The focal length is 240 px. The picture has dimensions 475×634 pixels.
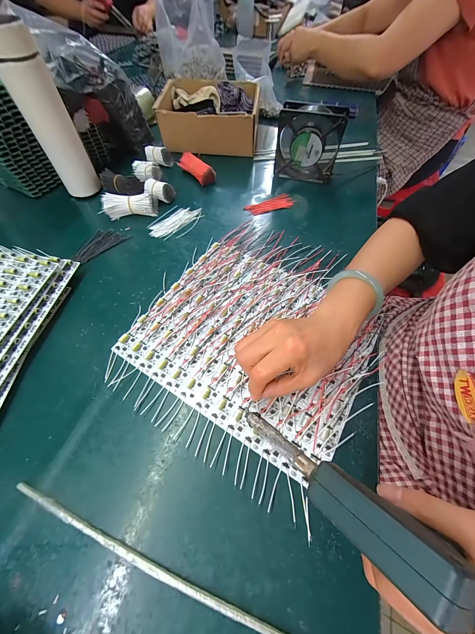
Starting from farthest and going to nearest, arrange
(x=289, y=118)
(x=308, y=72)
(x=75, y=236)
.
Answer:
(x=308, y=72) > (x=75, y=236) > (x=289, y=118)

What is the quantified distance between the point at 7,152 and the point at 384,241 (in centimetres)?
61.9

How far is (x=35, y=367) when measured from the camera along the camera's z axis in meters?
0.300

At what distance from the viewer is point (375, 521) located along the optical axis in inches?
5.32

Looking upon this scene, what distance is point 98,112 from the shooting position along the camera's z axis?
0.464 meters

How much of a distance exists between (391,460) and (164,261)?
0.431 meters

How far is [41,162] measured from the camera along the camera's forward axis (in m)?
0.455

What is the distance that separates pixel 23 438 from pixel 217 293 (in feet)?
0.911

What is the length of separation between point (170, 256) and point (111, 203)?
15.2 centimetres

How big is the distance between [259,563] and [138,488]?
12.9 centimetres

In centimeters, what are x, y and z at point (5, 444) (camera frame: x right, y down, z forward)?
(-24.6, 13.5, 25.7)

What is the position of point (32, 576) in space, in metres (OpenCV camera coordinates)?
(-0.176, 0.222, 0.208)

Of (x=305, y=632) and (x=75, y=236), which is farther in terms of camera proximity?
(x=75, y=236)

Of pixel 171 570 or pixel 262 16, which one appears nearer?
pixel 171 570

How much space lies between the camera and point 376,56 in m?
0.633

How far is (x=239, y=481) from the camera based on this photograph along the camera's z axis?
9.53 inches

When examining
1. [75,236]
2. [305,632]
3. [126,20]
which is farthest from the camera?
[126,20]

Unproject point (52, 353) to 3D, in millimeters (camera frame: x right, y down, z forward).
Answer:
(-239, 47, 313)

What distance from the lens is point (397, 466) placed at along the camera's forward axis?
0.307m

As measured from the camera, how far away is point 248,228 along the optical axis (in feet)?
1.431

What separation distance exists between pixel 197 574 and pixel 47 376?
262 mm

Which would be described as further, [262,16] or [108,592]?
[262,16]

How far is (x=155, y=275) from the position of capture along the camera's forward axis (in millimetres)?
388
